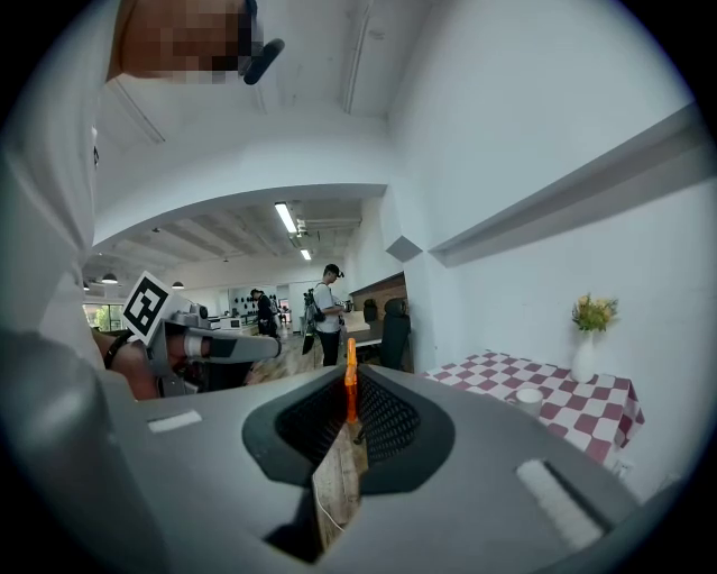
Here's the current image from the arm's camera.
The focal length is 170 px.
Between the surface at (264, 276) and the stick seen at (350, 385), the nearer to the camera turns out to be the stick seen at (350, 385).
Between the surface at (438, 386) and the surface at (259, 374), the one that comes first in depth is the surface at (438, 386).
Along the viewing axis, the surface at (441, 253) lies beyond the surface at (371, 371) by 1.15 m.
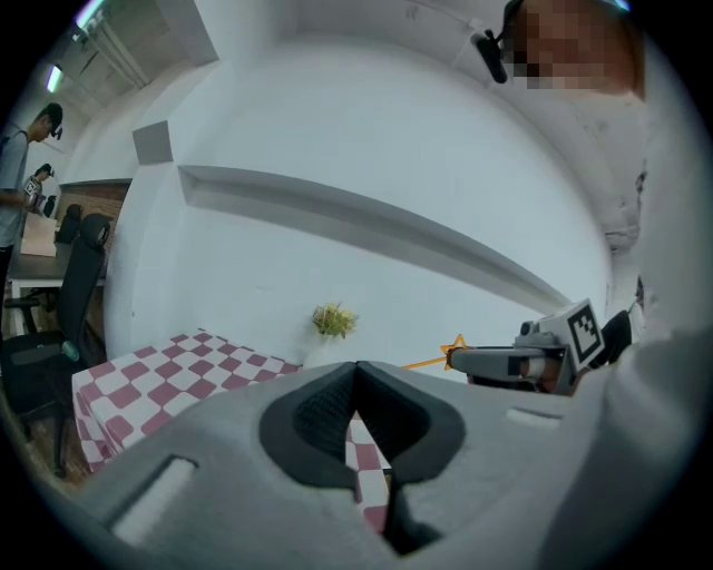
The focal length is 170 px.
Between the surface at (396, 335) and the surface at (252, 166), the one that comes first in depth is the surface at (252, 166).
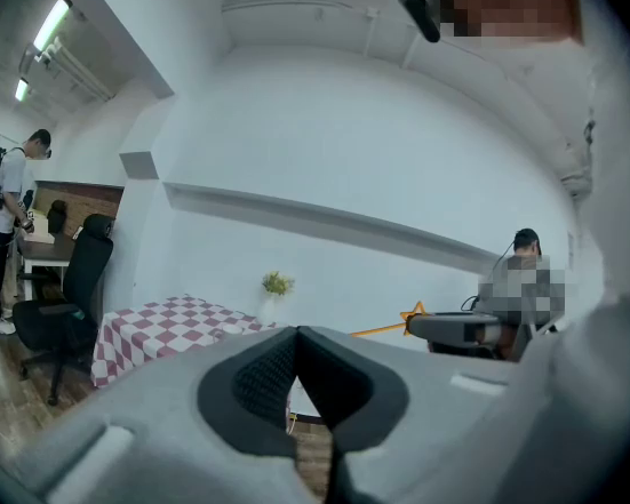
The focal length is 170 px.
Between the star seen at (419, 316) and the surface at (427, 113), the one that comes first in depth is the star seen at (419, 316).
